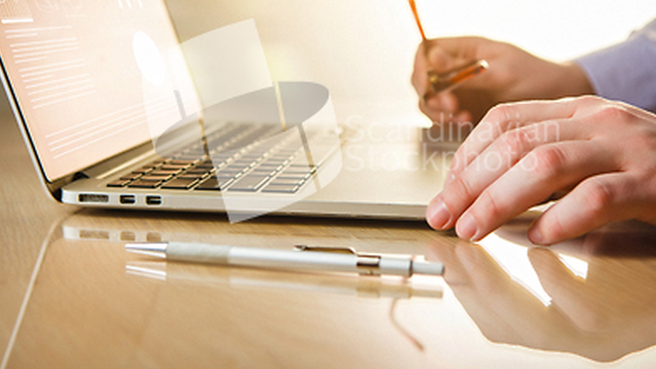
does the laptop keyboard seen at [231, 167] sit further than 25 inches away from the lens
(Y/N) N
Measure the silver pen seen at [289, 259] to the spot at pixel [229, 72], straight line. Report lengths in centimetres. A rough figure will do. approx. 24 centimetres
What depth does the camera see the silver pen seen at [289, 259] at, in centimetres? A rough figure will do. approx. 24 centimetres
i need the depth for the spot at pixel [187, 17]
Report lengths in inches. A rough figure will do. approx. 19 inches
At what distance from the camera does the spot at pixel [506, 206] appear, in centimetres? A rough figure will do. approx. 26 centimetres
